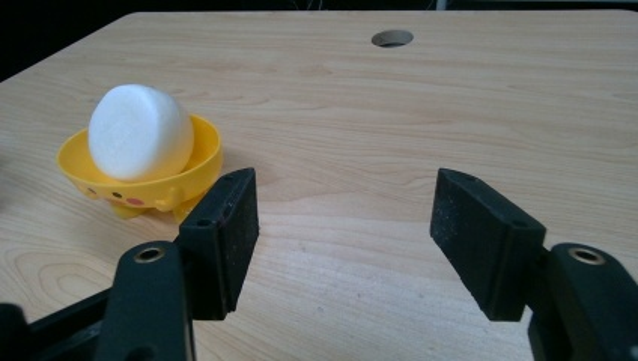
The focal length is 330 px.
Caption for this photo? Gripper near a yellow dish
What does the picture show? A black two-fingered gripper is over a light wooden table, with a rounded white object sitting in a yellow dish with a face on it to the left.
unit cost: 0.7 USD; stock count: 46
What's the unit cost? 0.7 USD
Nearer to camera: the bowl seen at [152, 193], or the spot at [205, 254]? the spot at [205, 254]
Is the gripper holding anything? No, there is nothing between its fingers.
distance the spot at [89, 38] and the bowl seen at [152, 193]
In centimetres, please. 53.6 cm
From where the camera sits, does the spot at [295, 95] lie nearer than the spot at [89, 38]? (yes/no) yes
